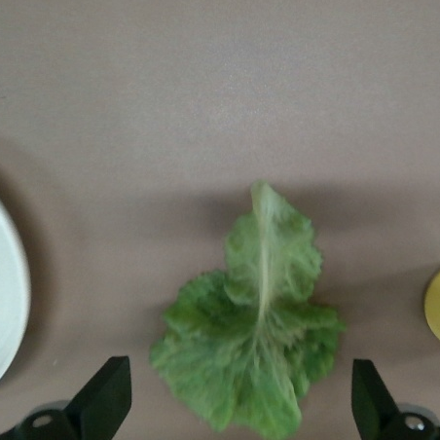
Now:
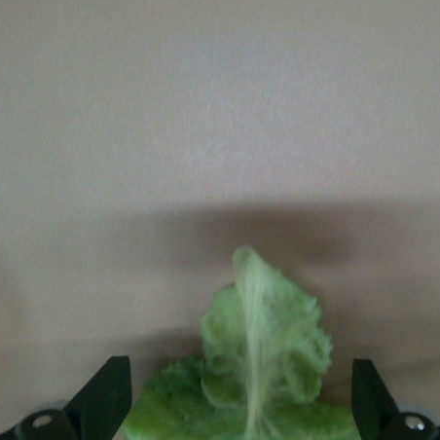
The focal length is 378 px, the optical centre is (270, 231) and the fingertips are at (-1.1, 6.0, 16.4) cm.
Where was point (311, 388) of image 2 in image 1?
[306, 290]
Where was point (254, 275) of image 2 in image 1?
[267, 199]
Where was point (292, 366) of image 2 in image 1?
[292, 272]
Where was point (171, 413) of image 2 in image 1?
[201, 309]
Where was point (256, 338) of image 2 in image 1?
[267, 247]
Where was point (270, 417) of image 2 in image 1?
[275, 310]
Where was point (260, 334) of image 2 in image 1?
[269, 244]
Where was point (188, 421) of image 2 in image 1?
[213, 317]
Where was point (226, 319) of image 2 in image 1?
[243, 238]
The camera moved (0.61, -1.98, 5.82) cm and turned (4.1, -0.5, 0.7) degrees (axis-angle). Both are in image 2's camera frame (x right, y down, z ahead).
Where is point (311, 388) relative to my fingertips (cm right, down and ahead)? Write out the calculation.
Match in image 1: (306, 290)
Lens distortion: small
Without the rotation = (306, 290) rotated by (-4.1, 0.5, -0.7) degrees = (311, 318)
Parallax in y = 318 - 388 = -70 px
Pixels from centre = 318 - 231 = 87 px
Depth = (focal length * move down - pixels from centre * move ahead) / parallax = (378 * (-1.98) - 87 * 5.82) / (-70) = (-748.44 - 506.34) / (-70) = -1254.78 / (-70) = 17.9 cm
Right of the camera = (x - centre x) * depth / focal length = (311 - 270) * 17.9 / 378 = 1.9 cm
Down from the camera = (y - centre y) * depth / focal length = (388 - 231) * 17.9 / 378 = 7.4 cm
From the fingertips = (right, down, depth) - fingertips = (1.9, 7.4, 17.9) - (-1.1, 6.0, 16.4) = (3.0, 1.4, 1.5) cm
Would closing now pinch that exact spot? maybe
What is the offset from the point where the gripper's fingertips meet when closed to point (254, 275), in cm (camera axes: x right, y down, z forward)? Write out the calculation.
Match in image 1: (267, 199)
Lens distortion: small
Without the rotation = (267, 199) rotated by (-4.1, 0.5, -0.7) degrees = (270, 226)
Parallax in y = 226 - 275 = -49 px
Pixels from centre = 226 - 231 = -5 px
Depth = (focal length * move down - pixels from centre * move ahead) / parallax = (378 * (-1.98) - (-5) * 5.82) / (-49) = (-748.44 - (-29.1)) / (-49) = -719.34 / (-49) = 14.7 cm
Right of the camera = (x - centre x) * depth / focal length = (254 - 270) * 14.7 / 378 = -0.6 cm
Down from the camera = (y - centre y) * depth / focal length = (275 - 231) * 14.7 / 378 = 1.7 cm
From the fingertips = (right, down, depth) - fingertips = (-0.6, 1.7, 14.7) - (-1.1, 6.0, 16.4) = (0.5, -4.3, -1.7) cm
Would closing now pinch that exact spot? no
